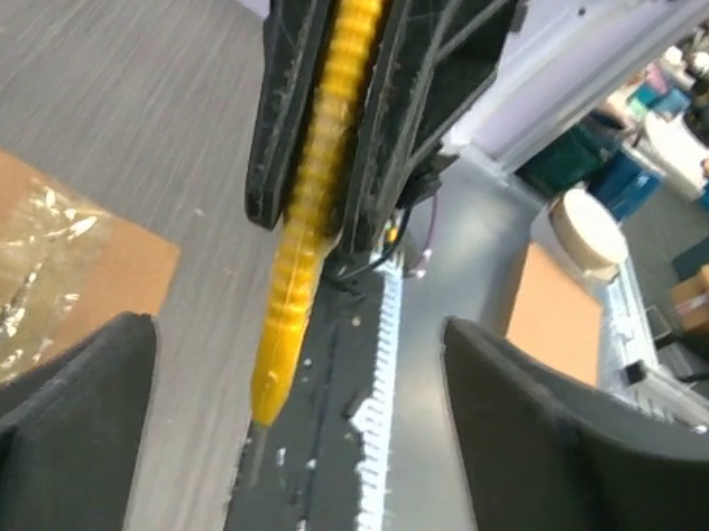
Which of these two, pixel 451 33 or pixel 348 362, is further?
pixel 348 362

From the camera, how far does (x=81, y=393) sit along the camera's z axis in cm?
9.7

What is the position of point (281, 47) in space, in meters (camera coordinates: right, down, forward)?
(-0.013, -0.040, 0.110)

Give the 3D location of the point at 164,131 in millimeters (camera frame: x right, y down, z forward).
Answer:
(-179, -126, 562)

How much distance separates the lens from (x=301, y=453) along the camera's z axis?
0.47m

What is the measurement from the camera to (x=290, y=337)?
0.12 metres

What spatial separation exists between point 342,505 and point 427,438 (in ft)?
0.41

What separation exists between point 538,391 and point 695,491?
1.53 inches

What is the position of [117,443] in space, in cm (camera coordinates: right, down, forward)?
(-4.6, 3.4, 11.6)

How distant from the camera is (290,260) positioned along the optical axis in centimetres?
11.9

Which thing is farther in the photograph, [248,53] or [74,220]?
[248,53]

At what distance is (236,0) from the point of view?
757 mm

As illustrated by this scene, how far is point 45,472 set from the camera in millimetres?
83

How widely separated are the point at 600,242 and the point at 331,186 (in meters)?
0.81

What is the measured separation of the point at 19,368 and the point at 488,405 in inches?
10.20

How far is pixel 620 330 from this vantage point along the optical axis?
897 mm

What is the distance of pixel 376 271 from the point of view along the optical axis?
2.104 ft

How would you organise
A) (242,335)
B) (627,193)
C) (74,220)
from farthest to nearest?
1. (627,193)
2. (242,335)
3. (74,220)

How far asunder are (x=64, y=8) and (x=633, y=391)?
2.678 ft

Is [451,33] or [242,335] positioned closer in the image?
[451,33]

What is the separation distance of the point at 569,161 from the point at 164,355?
0.72m

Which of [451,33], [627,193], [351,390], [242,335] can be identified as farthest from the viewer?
[627,193]

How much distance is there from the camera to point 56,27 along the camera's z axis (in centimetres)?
54.5
